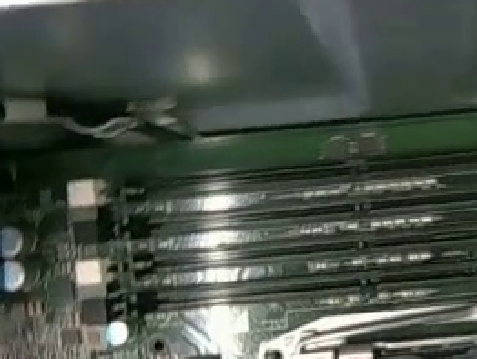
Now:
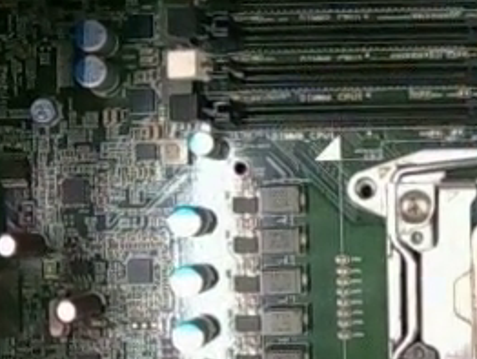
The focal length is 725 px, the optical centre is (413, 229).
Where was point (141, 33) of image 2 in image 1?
[57, 228]
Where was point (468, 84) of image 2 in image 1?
[362, 253]
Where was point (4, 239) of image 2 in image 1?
out of view
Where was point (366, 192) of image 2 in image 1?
out of view
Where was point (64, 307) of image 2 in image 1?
out of view
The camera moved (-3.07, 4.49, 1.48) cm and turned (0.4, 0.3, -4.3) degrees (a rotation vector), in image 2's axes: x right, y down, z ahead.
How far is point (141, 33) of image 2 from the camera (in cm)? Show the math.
In image 1: (57, 228)
Lens distortion: small
With the camera's turn undone = (57, 228) rotated by (-0.4, -0.3, 4.3) degrees = (53, 206)
Disparity in y = 206 − 33 = 173 px
Pixels from centre = 206 − 229 = -23 px
Depth = (focal length × move down − pixels from centre × move ahead) / disparity = (725 × 4.49 − (-23) × 1.48) / 173 = (3255.25 − (-34.04)) / 173 = 3289.29 / 173 = 19.0 cm
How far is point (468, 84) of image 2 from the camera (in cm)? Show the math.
In image 1: (362, 253)
Lens distortion: small
With the camera's turn undone = (362, 253) rotated by (-0.4, -0.3, 4.3) degrees = (356, 254)
Disparity in y = 254 − 84 = 170 px
Pixels from centre = 254 − 229 = 25 px
Depth = (focal length × move down − pixels from centre × move ahead) / disparity = (725 × 4.49 − 25 × 1.48) / 170 = (3255.25 − 37) / 170 = 3218.25 / 170 = 18.9 cm
